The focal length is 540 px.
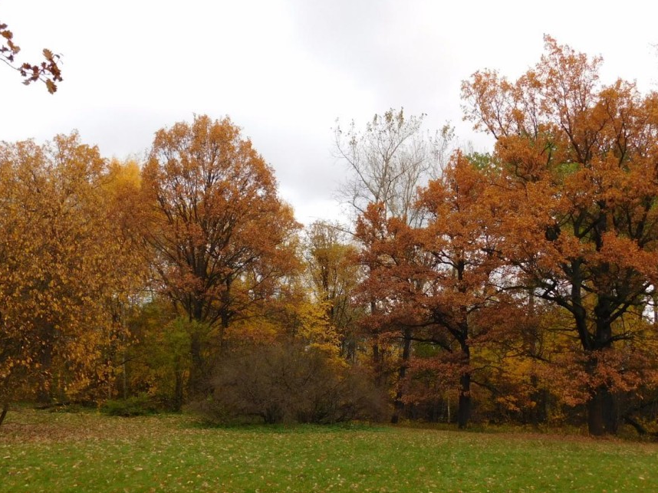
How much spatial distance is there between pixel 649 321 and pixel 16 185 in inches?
1104

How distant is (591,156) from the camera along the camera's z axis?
20.8 metres

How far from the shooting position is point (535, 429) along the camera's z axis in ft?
85.0

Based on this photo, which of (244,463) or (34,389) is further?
(34,389)

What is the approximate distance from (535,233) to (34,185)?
19133 millimetres

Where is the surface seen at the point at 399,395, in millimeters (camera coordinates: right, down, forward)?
(3297, 6903, 24310)

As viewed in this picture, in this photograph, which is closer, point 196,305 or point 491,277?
point 491,277

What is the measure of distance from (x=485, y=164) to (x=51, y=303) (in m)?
20.5

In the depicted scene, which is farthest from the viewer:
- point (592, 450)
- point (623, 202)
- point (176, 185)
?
point (176, 185)

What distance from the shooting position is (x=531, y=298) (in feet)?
75.5

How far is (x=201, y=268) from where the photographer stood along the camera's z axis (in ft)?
96.5

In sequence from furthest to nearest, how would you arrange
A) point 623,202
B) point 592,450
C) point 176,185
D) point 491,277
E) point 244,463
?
point 176,185, point 491,277, point 623,202, point 592,450, point 244,463

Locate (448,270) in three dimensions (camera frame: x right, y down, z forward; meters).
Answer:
(5.58, 1.13, 24.76)

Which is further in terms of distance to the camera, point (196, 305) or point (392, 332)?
point (196, 305)

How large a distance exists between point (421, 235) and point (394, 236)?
299 centimetres

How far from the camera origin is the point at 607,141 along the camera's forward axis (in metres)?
20.5

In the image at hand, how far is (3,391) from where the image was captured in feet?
54.4

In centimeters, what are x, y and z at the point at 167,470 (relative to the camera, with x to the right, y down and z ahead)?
(-340, 474, 1121)

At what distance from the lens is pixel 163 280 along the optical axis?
2819 centimetres

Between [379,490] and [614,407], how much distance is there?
51.5ft

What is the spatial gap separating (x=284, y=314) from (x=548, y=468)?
19.0m

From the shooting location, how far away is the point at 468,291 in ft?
72.0

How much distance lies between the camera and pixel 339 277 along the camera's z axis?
1412 inches
